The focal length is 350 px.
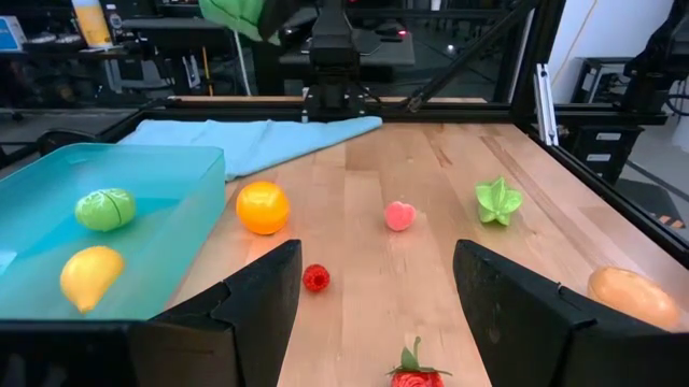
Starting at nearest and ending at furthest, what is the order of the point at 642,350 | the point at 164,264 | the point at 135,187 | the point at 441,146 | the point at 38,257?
the point at 642,350 → the point at 164,264 → the point at 38,257 → the point at 135,187 → the point at 441,146

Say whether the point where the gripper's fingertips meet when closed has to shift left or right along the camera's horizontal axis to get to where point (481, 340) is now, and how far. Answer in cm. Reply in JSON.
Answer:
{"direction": "right", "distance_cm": 2.4}

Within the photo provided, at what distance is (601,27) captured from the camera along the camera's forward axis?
2.93m

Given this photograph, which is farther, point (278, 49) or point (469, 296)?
point (278, 49)

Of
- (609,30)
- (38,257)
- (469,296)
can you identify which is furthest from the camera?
(609,30)

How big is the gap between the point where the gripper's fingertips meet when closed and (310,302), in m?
0.20

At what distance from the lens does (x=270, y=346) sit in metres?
0.08

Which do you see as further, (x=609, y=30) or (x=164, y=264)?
(x=609, y=30)

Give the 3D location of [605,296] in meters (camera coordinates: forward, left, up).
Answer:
(0.272, -0.204, -0.078)

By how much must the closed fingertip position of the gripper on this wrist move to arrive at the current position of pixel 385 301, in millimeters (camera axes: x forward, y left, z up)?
(185, -22, -69)

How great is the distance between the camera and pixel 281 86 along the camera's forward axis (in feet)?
3.26

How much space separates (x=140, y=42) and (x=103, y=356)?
1193 mm

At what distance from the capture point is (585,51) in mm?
3039

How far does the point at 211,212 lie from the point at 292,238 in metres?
0.09

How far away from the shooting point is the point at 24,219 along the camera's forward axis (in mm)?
345

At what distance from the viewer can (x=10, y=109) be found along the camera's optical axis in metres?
2.98

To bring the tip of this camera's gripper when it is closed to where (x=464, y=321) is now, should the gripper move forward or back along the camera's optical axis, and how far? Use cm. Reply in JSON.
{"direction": "forward", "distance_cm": 16.8}

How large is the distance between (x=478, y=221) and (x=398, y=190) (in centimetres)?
10.6

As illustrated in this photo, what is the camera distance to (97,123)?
290.5cm

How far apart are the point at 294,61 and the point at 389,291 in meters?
0.77

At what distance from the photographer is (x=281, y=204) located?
1.183 feet

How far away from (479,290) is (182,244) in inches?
11.05

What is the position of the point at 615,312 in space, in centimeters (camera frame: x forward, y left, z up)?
(6.3, -4.9, -2.1)

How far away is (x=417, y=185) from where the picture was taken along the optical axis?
0.47 metres

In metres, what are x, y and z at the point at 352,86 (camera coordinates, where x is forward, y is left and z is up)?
(0.700, -0.009, 0.222)

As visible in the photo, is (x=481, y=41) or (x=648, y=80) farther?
(x=648, y=80)

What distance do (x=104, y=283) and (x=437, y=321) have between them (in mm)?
263
